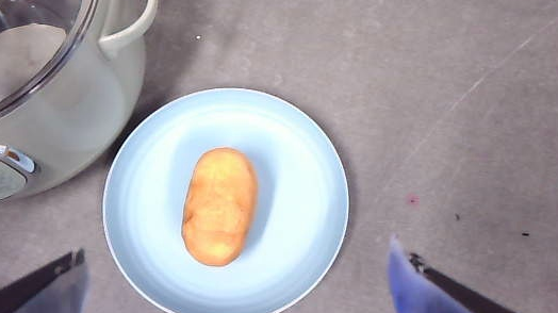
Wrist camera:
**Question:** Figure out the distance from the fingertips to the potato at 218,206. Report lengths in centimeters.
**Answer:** The gap is 22.2 centimeters.

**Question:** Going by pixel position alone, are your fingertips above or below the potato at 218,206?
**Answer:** The fingertips appear below the potato at 218,206 in the image.

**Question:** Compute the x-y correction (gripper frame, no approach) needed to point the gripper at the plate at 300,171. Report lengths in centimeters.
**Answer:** Go 5.3 centimeters right and 8.1 centimeters down.

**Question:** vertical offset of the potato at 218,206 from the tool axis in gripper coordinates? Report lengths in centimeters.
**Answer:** You'd move 8.2 centimeters down.

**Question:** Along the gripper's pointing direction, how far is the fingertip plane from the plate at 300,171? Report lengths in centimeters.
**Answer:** Looks like 27.1 centimeters.

